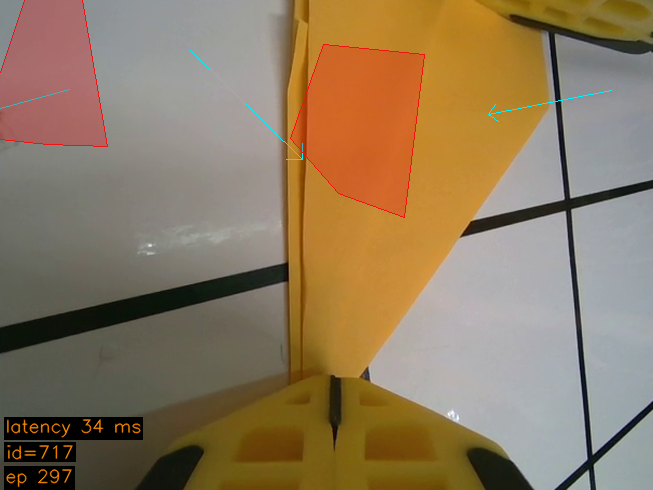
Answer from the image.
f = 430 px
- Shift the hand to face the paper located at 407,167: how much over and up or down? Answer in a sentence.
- Before approaching the paper located at 407,167, the arm must first move 0.7 in right and 1.6 in up.
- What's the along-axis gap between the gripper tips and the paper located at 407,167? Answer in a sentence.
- Along the gripper's pointing direction, the paper located at 407,167 lies ahead of the fingertips by 1.5 in.
